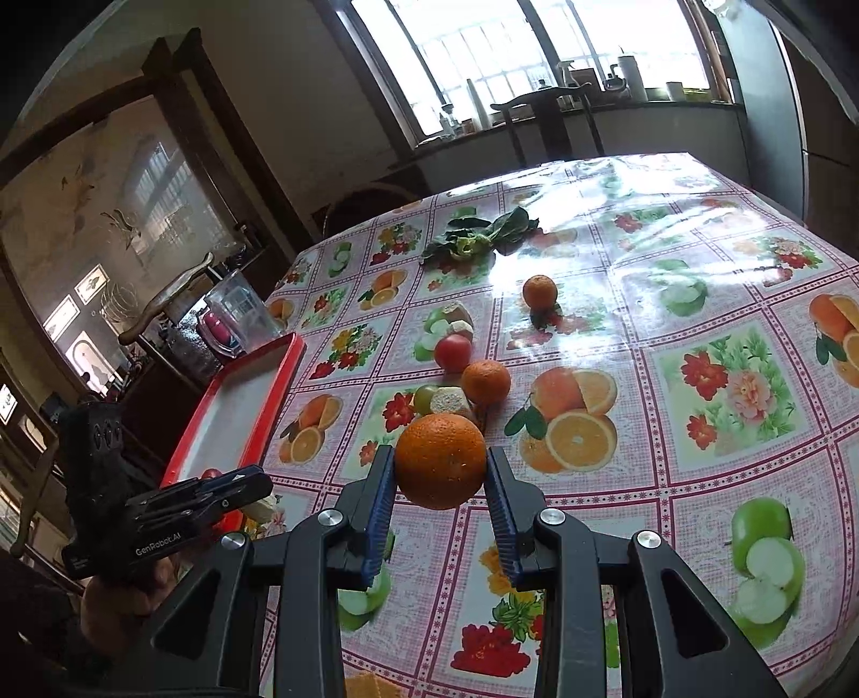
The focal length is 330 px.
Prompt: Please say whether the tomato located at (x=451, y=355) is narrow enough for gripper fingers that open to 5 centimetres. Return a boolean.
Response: True

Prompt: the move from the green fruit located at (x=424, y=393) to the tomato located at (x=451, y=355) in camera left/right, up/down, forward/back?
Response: 2.2 centimetres to the right, 3.1 centimetres up, 2.2 centimetres forward.

